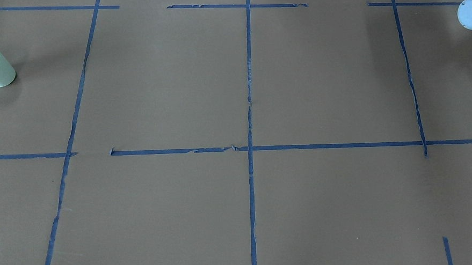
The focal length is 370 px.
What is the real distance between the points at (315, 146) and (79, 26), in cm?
67.0
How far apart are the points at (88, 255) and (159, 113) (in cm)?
32.0
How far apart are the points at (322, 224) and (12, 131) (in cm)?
71.6
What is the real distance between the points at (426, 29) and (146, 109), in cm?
74.6
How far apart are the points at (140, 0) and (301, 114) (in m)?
0.53
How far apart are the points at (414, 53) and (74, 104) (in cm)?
84.5
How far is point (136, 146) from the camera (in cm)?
82.4
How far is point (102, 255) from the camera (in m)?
0.73
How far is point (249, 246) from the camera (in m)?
0.75
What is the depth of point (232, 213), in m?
0.78
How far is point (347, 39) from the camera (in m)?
0.97
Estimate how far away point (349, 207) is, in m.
0.79
